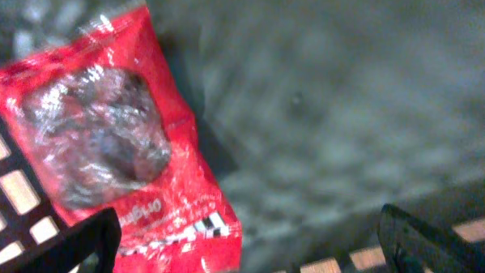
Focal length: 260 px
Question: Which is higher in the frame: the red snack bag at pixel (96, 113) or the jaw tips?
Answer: In the frame, the red snack bag at pixel (96, 113) appears higher than the jaw tips.

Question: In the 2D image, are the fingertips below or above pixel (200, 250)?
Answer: In the 2D image, the fingertips are above pixel (200, 250).

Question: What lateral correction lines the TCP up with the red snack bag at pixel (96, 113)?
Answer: 8.4 centimetres to the left or so.

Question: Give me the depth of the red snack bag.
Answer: It's about 14.3 centimetres away.

